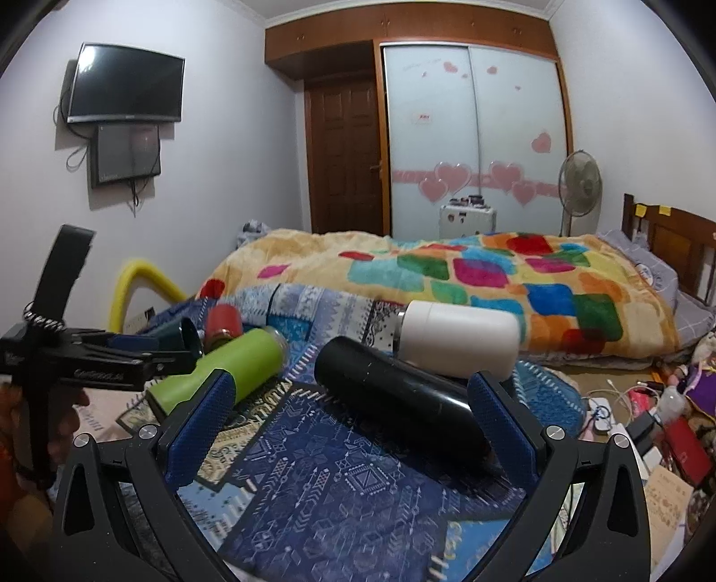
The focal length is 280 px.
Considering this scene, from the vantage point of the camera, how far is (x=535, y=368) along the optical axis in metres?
0.321

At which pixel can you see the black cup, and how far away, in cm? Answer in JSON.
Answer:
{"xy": [398, 398], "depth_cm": 21.0}

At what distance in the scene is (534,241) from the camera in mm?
877

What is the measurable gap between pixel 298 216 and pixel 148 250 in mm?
1853

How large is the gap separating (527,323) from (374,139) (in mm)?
2480

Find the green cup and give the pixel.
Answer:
[223,367]

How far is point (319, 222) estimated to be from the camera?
2924 millimetres

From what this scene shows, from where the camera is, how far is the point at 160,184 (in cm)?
114.4

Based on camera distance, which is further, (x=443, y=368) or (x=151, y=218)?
(x=151, y=218)

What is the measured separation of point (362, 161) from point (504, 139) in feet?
4.630

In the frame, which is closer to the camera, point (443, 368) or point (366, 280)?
point (443, 368)

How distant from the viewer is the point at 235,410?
26.9cm

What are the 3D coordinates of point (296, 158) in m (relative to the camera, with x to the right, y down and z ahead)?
(-0.565, -1.462, 2.631)

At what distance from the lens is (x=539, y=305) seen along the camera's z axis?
1.848 ft

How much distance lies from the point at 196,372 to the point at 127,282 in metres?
1.180

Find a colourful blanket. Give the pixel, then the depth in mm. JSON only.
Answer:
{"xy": [448, 268], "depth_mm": 725}

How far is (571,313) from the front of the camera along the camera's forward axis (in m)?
0.523

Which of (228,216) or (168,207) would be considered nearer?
(168,207)

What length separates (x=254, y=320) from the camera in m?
0.613

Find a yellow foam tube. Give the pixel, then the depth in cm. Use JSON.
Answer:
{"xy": [122, 288], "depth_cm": 96.9}

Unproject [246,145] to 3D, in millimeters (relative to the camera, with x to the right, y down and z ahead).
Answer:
(-806, -1187, 1823)
